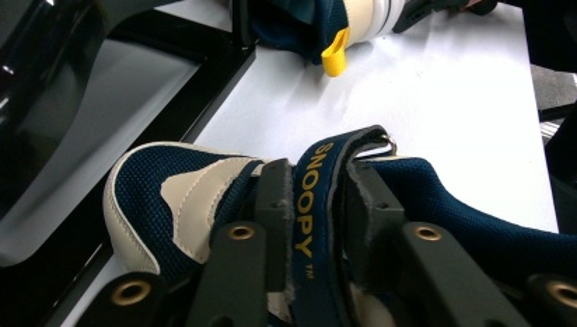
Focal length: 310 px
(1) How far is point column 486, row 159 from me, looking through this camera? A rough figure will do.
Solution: About 0.24 metres.
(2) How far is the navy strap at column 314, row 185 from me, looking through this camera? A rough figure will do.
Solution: About 0.10 metres.
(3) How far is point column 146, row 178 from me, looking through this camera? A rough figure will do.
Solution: About 0.13 metres.
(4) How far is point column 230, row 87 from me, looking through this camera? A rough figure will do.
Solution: About 0.25 metres.
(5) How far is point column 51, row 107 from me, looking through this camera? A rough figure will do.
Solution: About 0.09 metres.
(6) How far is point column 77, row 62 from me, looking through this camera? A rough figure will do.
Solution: About 0.11 metres.
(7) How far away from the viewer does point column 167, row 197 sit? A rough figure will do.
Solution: That's 0.13 metres.
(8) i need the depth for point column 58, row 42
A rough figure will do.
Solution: Point column 58, row 42 sits about 0.10 metres away.
